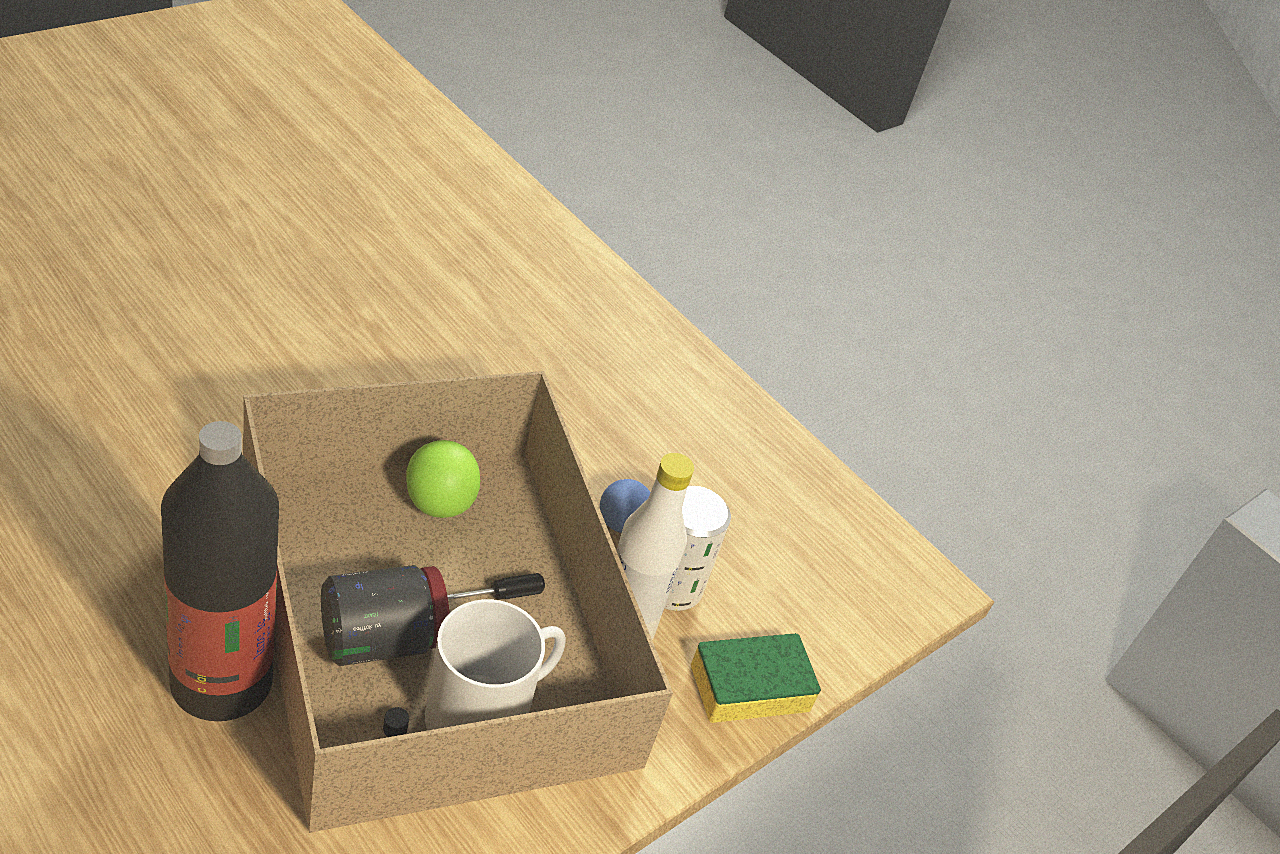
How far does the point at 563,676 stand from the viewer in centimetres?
132.0

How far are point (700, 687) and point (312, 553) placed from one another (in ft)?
1.30

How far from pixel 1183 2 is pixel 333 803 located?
4516 millimetres

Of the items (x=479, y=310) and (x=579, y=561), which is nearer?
(x=579, y=561)

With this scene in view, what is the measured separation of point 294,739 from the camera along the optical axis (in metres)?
1.20

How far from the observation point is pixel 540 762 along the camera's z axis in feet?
3.94

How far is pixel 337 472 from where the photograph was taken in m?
1.44

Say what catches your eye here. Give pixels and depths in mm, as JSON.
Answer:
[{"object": "cap", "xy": [396, 722], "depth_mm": 1227}, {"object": "bottle", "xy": [657, 539], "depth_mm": 1258}]

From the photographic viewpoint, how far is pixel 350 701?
1.25 meters

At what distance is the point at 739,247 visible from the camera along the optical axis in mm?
3221

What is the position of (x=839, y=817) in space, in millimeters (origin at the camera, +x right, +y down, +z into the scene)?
(313, 612, 2197)

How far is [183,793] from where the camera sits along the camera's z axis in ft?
3.82

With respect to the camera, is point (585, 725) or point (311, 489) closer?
point (585, 725)

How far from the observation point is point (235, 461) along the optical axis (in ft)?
3.42

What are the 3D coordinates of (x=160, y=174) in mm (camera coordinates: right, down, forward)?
(-592, -312, 1731)

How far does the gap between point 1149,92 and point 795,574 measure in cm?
327.1

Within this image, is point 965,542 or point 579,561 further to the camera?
point 965,542

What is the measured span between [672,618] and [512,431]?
0.27 meters
